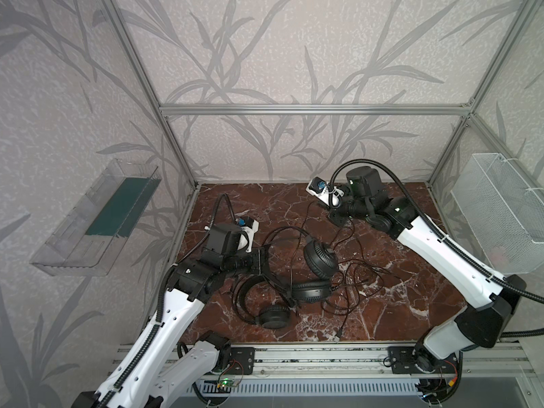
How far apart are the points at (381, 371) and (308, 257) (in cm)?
44.4
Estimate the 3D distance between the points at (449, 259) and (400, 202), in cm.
13.7
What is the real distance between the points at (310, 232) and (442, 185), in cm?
69.3
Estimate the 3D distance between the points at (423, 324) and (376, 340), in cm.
16.9
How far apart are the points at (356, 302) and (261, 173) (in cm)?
73.2
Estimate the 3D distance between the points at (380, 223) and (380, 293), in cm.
48.3
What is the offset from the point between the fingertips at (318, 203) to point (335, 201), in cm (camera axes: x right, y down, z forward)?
3.5, -0.6, -10.6
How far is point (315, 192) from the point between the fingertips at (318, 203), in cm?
11.8
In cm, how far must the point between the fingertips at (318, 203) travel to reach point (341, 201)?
12.1
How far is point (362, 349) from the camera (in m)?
0.783
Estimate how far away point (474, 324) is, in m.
0.447
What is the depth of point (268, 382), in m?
0.721
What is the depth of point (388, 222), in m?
0.501
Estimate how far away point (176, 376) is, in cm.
51.6
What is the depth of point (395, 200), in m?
0.524
